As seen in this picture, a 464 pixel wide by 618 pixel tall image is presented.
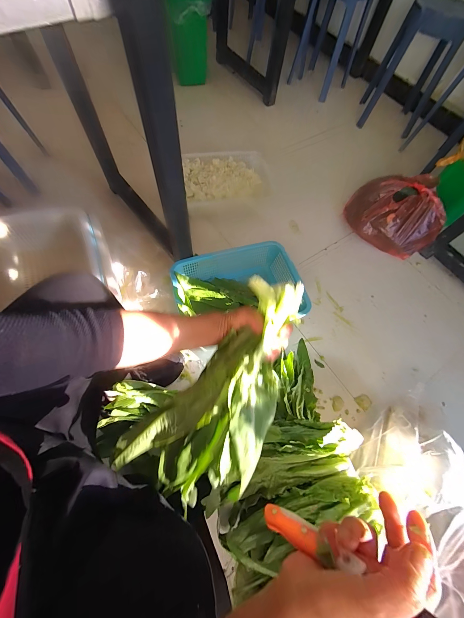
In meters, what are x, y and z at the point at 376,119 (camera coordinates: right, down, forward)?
(0.868, -1.138, 1.449)

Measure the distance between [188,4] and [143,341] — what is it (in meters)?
1.645

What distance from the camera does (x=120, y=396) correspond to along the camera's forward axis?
61.8 centimetres

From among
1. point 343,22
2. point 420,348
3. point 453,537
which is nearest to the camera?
point 453,537

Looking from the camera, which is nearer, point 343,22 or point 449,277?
point 449,277

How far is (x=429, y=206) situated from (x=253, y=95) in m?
1.192

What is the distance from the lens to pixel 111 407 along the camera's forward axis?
607 mm

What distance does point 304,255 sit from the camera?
3.277 feet

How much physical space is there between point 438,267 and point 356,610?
47.66 inches

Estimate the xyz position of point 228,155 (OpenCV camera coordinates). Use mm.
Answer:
(-14, -666, 1046)

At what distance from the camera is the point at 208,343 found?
1.359ft

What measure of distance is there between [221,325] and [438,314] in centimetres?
98.4

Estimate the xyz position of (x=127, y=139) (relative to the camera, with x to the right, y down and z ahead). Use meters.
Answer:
(-0.521, -0.847, 1.204)

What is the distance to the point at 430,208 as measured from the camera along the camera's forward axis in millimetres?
892

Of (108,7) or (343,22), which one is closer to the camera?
(108,7)

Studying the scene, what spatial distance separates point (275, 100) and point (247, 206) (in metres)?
0.903

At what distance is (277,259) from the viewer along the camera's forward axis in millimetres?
860

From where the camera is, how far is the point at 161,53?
33.9 cm

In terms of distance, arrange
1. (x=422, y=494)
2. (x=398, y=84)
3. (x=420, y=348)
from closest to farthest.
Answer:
(x=422, y=494)
(x=420, y=348)
(x=398, y=84)

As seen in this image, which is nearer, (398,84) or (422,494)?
(422,494)

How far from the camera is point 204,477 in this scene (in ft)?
2.084

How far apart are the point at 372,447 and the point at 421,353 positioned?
450 mm

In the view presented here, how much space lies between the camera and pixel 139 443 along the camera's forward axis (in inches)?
15.40
